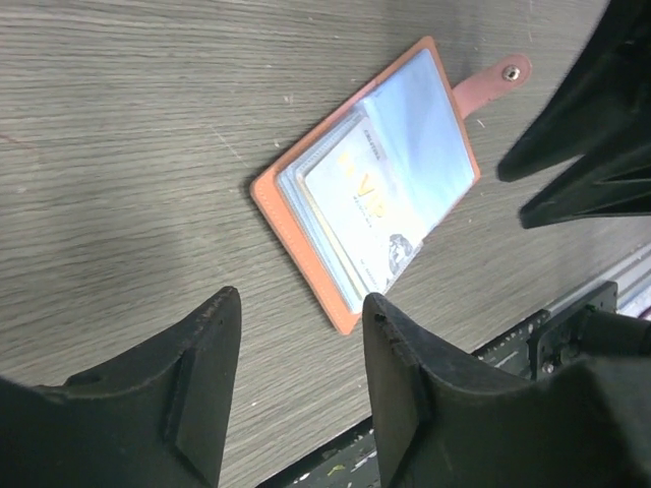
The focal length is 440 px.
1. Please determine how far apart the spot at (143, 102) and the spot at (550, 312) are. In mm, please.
~417mm
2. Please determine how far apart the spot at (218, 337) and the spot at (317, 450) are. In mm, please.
~177mm
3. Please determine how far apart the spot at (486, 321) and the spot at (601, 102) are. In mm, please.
~202mm
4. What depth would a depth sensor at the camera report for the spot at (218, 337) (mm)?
Roughly 110mm.
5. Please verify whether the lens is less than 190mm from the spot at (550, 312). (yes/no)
no
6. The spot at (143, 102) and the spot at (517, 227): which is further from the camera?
It would be the spot at (517, 227).
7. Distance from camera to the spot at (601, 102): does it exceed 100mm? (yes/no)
yes
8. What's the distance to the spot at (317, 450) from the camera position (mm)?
Approximately 256mm.
